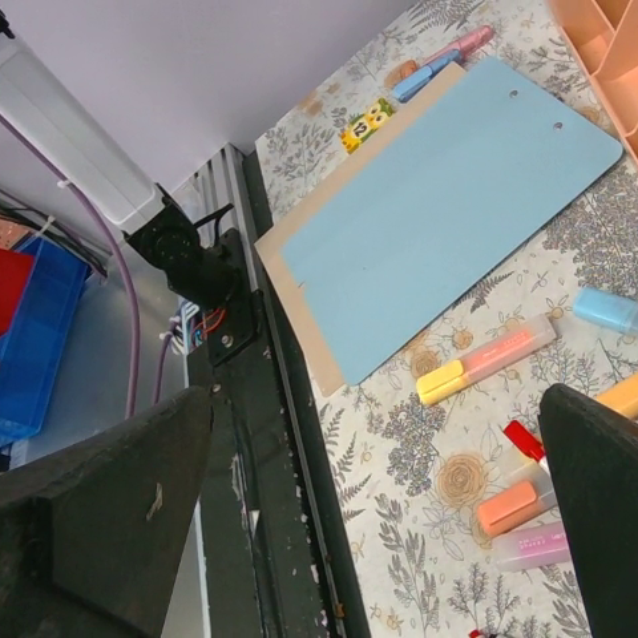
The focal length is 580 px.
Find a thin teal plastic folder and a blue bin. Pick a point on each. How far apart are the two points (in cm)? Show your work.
Thin teal plastic folder: pixel (496, 158), depth ≈ 53.5 cm
Blue bin: pixel (27, 351), depth ≈ 84.7 cm
Difference across the image ≈ 66.1 cm
Depth difference = 84.7 - 53.5 = 31.2 cm
Distance = sqrt(difference across the image^2 + depth difference^2) = sqrt(66.1^2 + 31.2^2) = 73.1 cm
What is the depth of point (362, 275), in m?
0.575
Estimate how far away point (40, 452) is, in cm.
80.6
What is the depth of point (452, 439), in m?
0.446
